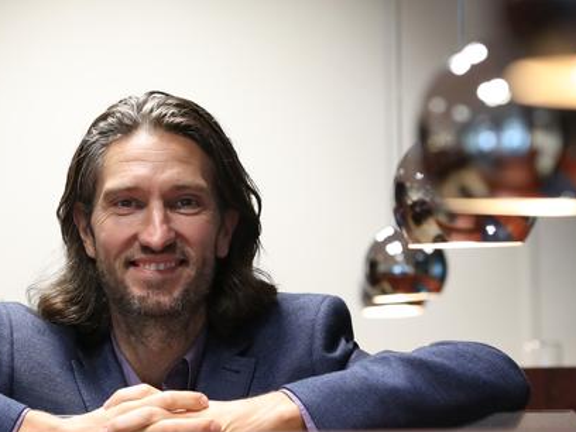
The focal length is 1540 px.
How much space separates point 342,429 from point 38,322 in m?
0.81

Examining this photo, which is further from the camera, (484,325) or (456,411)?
(484,325)

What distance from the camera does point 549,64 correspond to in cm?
131

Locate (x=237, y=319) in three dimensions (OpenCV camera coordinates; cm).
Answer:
(-10, 21, 311)

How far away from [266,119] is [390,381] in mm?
3815

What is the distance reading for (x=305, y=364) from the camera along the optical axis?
9.97 ft

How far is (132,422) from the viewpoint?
8.03 feet

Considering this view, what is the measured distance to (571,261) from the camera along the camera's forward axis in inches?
250

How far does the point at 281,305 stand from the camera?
3202mm

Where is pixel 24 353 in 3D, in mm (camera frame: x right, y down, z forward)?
(-512, 268, 2985)

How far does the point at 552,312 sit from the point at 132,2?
7.07 feet

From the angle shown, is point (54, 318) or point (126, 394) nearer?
point (126, 394)

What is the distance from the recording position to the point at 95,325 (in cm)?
310

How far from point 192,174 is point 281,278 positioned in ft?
10.5

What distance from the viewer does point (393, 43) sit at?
21.0 ft

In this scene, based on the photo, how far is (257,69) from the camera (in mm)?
6371

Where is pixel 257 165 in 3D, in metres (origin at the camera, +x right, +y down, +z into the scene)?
(-0.12, -0.21, 6.32)

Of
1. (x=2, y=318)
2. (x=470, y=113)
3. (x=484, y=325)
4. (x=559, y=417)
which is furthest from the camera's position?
(x=484, y=325)

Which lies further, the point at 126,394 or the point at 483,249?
the point at 483,249

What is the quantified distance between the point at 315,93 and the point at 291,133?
0.20m

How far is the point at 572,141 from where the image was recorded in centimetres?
190

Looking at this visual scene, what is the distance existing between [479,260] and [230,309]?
3.41 m

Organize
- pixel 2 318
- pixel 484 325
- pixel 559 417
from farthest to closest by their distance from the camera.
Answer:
pixel 484 325 → pixel 2 318 → pixel 559 417
